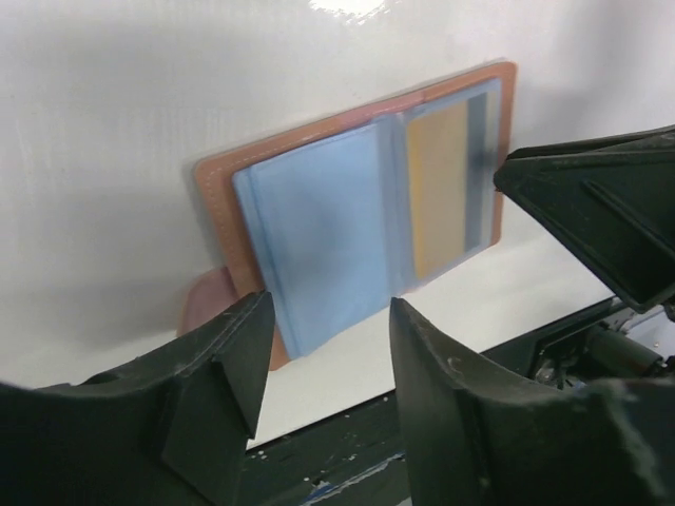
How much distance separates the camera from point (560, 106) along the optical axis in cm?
23.7

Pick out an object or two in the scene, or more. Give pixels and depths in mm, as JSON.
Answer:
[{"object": "tan credit card", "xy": [438, 190], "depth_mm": 205}]

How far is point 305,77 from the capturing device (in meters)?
0.148

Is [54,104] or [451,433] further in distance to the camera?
[54,104]

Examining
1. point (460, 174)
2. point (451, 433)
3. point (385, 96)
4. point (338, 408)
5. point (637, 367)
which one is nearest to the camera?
point (451, 433)

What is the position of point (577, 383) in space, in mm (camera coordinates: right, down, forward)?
(240, 129, 417)

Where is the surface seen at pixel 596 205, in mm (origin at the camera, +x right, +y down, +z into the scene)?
(107, -22, 171)

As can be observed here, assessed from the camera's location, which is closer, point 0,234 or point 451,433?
point 451,433

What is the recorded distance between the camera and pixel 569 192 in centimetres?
17.6

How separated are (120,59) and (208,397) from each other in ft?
0.322

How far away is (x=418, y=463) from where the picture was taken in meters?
0.090

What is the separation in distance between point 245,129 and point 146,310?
2.98 inches

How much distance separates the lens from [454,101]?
0.614ft

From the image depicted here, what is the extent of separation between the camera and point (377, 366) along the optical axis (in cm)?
24.7

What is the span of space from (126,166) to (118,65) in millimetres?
29

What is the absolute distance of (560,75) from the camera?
225 millimetres

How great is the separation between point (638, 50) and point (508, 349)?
0.227 m

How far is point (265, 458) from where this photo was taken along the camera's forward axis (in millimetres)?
227
